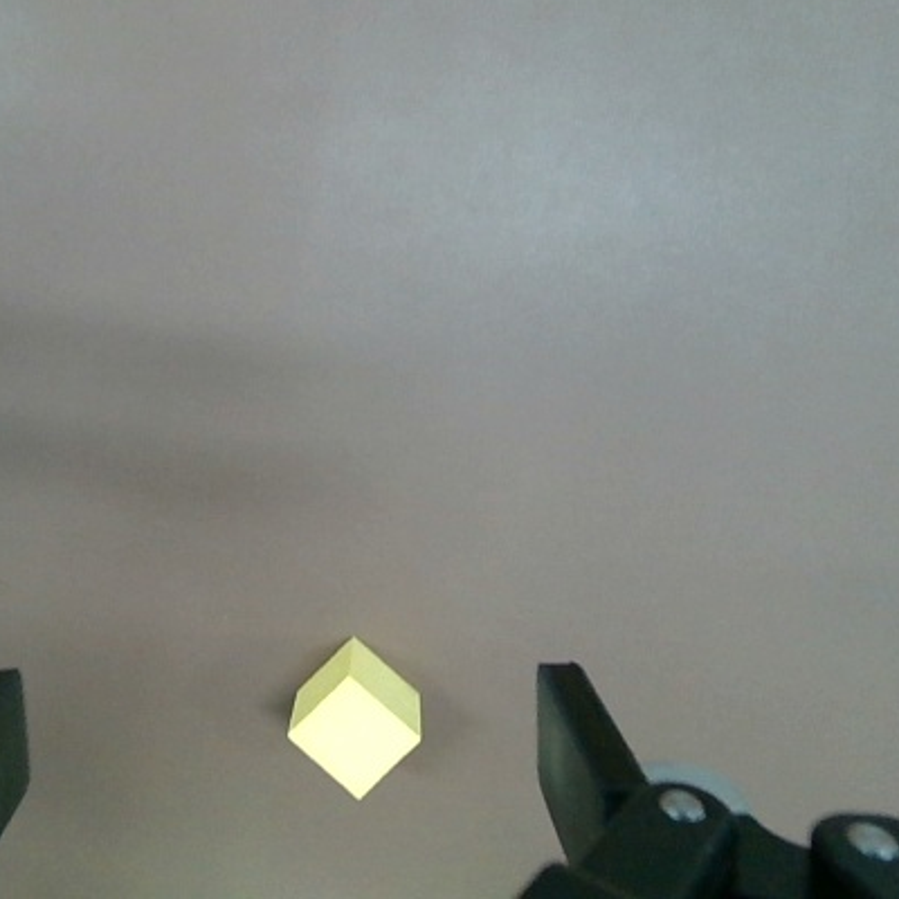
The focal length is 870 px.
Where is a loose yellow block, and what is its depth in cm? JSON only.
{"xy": [353, 718], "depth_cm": 55.5}
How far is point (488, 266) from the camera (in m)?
0.568
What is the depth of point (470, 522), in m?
0.593
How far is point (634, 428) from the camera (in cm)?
57.7
